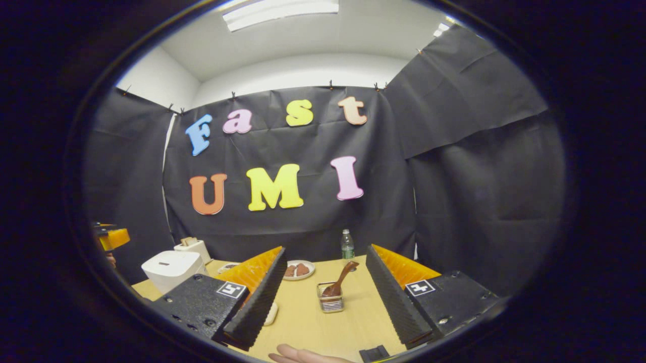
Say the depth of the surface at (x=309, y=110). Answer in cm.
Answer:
Approximately 108.6 cm.
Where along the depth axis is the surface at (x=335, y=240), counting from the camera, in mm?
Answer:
The depth is 957 mm.
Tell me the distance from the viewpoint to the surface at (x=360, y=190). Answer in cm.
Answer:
The surface at (x=360, y=190) sits about 99.7 cm away.
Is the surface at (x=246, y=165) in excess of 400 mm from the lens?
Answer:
Yes
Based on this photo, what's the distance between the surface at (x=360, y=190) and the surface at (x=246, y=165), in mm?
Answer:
Close to 757 mm.
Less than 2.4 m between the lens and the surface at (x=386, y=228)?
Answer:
Yes
